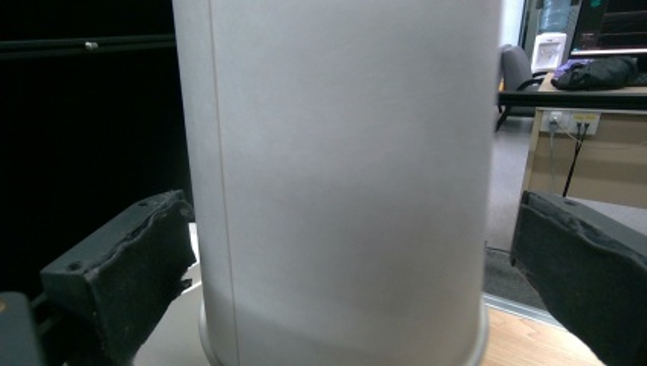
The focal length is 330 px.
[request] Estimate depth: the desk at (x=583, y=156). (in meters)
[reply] 1.3 m
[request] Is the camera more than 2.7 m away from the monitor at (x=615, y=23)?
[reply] No
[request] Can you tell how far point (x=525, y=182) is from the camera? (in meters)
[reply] 1.4 m
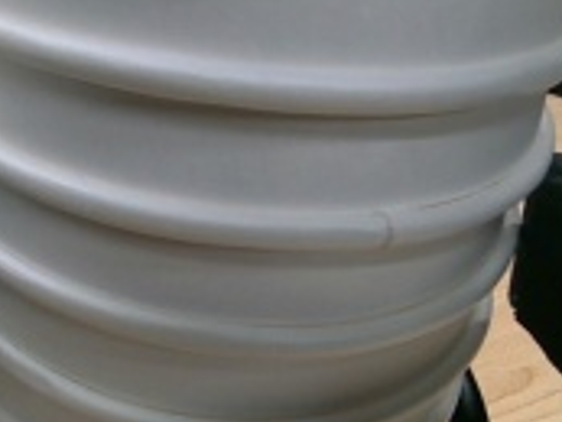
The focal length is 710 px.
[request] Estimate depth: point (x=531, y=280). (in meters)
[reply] 0.1 m
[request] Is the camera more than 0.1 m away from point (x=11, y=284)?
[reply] No
